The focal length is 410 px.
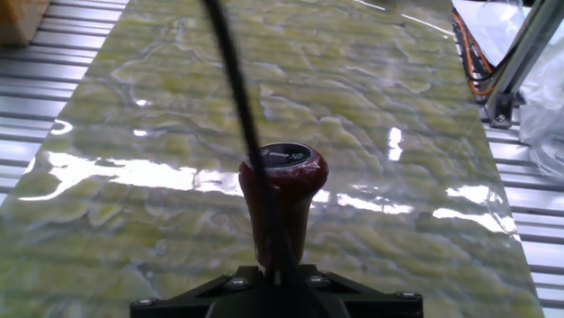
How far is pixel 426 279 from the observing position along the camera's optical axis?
444 millimetres

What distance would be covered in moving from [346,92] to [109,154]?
35.5 cm

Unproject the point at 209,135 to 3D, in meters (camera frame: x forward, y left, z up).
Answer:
(0.557, 0.100, 0.032)

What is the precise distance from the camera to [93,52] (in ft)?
2.147

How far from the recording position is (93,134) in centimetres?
54.4

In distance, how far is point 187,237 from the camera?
1.503 ft

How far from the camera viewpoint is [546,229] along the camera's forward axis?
19.55 inches

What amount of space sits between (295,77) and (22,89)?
401 mm

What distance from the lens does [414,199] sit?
51.0cm

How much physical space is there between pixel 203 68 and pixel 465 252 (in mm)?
454

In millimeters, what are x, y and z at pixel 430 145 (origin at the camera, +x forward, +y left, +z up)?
(572, -209, 19)

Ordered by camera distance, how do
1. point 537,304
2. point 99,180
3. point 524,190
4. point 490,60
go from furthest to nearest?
point 490,60 > point 524,190 > point 99,180 > point 537,304

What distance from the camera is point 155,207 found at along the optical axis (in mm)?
480

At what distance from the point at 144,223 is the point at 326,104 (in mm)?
309

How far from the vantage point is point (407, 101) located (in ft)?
2.064

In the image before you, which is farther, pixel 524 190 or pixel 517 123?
pixel 517 123

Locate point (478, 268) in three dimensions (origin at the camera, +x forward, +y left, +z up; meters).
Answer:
(0.457, -0.221, -0.122)

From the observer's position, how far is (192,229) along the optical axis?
46.5 centimetres

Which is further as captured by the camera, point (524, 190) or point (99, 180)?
point (524, 190)

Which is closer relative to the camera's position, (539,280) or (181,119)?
(539,280)

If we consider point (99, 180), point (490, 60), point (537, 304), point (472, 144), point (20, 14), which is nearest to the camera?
point (537, 304)

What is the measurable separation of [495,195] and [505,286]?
12.3cm

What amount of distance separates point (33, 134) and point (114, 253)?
0.221 metres
